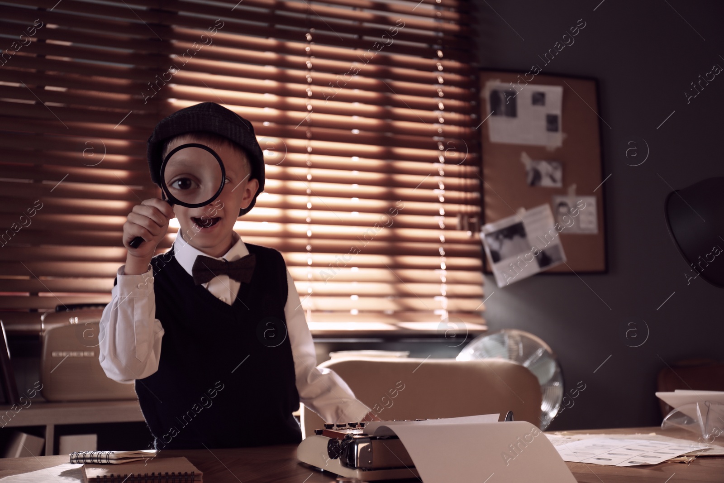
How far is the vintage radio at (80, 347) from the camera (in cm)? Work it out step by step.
Opposite edges: (88, 304), (88, 400)
Actual span ≈ 28.3 cm
Span in pixels = 400 − 304 = 96 px
Focal length ≈ 600 px
Distance from the camera = focal length × actual span / span in pixels = 600 × 28.3 / 96 = 176.9 cm
